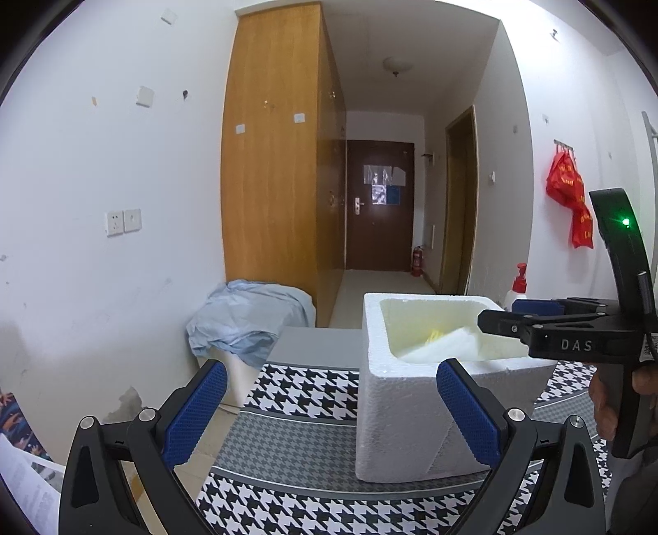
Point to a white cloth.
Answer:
[444,344]

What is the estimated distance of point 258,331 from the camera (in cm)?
105.1

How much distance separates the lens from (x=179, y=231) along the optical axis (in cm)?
102.7

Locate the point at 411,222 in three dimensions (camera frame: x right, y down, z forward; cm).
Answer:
(124.0, -97.8, 368.8)

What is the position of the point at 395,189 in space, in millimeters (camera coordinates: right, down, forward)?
(991, -1453, 3572)

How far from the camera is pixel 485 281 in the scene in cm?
171.4

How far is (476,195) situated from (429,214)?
1457 mm

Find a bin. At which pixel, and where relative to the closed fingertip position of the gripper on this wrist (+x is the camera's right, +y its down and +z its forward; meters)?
(236, 378), offset (-0.450, 0.412, 0.966)

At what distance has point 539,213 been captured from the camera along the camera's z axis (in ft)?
3.462

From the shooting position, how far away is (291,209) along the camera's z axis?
1.351m

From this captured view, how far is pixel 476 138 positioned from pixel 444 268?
1.526 m

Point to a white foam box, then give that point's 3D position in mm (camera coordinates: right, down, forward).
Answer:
(395, 416), at (49, 100, 170)

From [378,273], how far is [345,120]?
2407mm

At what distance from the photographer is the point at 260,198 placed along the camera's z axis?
1.349m

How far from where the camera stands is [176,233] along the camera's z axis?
39.44 inches

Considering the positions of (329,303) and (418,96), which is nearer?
(329,303)

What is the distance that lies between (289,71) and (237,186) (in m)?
0.789

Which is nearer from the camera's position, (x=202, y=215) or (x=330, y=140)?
(x=202, y=215)

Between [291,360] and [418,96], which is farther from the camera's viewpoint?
[418,96]

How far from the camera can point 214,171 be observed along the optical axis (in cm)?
124.8
